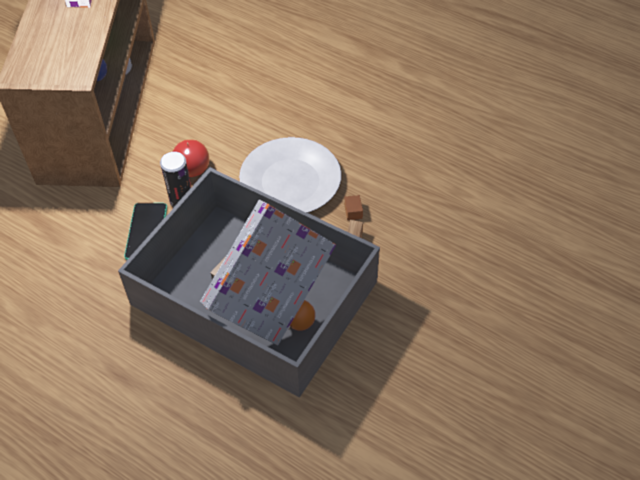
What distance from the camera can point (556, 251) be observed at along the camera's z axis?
1.789 meters

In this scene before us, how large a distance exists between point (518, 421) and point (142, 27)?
130.3 centimetres

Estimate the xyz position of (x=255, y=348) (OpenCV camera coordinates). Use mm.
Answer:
(-115, 194, 1543)

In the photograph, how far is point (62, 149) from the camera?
1.813 meters

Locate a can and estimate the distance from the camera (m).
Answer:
[175,176], 1.773 m

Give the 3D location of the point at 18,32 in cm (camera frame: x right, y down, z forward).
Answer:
(-62.1, -42.7, 177.5)

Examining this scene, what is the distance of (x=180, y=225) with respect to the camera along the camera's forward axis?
5.765ft

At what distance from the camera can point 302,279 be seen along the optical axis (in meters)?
1.600

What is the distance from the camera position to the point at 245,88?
2086 mm

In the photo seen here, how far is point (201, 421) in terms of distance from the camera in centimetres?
157.4

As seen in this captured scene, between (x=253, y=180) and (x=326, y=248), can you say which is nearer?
(x=326, y=248)

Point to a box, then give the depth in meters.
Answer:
(267, 273), 1.571 meters

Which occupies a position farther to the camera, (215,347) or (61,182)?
(61,182)

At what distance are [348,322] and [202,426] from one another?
1.125ft

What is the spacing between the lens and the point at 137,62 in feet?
6.970

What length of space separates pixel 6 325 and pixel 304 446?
2.110ft

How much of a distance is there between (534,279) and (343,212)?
1.388 feet

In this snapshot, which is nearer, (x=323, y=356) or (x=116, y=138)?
(x=323, y=356)

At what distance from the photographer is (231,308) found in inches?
61.32
